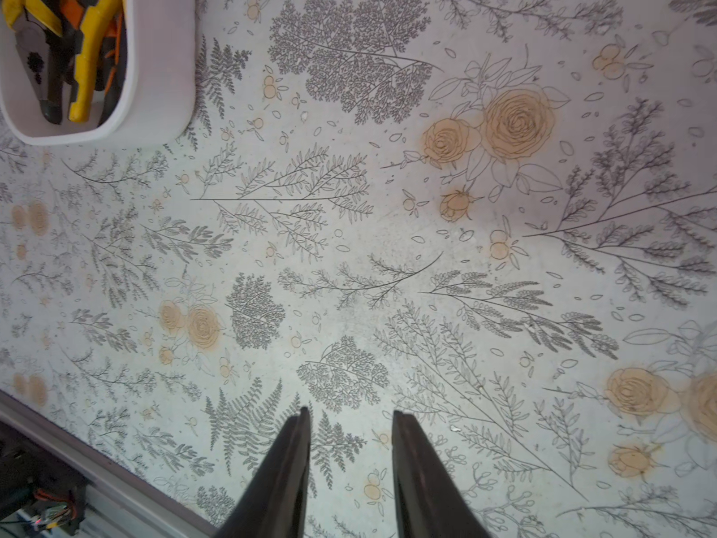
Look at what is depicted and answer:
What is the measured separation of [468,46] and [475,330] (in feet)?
0.560

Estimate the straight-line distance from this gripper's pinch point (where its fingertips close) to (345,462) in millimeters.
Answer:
177

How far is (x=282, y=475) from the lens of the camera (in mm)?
71

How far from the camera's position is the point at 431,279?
21.2 centimetres

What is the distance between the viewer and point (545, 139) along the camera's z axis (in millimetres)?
184

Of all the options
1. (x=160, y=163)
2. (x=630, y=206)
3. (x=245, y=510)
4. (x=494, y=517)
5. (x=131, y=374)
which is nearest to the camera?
(x=245, y=510)

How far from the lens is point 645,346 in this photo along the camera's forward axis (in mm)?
179

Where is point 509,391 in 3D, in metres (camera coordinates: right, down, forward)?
(0.098, 0.074, 0.203)

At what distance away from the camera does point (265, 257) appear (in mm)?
251

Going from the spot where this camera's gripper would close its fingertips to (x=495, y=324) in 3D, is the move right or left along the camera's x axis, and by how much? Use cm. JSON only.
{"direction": "right", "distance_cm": 9.3}

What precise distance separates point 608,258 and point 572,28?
12.5 centimetres

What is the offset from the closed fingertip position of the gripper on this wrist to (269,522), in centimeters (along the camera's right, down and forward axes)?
(-1.5, -0.2, -3.6)

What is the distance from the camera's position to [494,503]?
8.34 inches

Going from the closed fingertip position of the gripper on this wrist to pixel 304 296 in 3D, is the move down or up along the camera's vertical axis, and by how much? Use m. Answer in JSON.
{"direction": "up", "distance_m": 0.029}

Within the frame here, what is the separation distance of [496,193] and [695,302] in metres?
0.116

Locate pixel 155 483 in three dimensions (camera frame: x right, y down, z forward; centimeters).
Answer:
(-21.7, 21.4, 31.6)

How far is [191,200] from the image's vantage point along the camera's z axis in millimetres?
270

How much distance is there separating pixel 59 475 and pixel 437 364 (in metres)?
0.465

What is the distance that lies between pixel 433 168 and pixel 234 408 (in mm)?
256

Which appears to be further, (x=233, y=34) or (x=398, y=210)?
(x=233, y=34)

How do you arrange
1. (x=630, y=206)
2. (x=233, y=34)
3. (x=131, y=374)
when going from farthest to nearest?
1. (x=131, y=374)
2. (x=233, y=34)
3. (x=630, y=206)

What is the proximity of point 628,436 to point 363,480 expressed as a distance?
0.579 ft

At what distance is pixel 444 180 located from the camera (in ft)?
0.666

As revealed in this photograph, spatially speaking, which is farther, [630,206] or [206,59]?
[206,59]

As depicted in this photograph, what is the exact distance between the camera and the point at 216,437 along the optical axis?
285mm

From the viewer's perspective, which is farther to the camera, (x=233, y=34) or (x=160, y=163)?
(x=160, y=163)

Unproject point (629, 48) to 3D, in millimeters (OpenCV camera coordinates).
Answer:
(148, -112, 168)
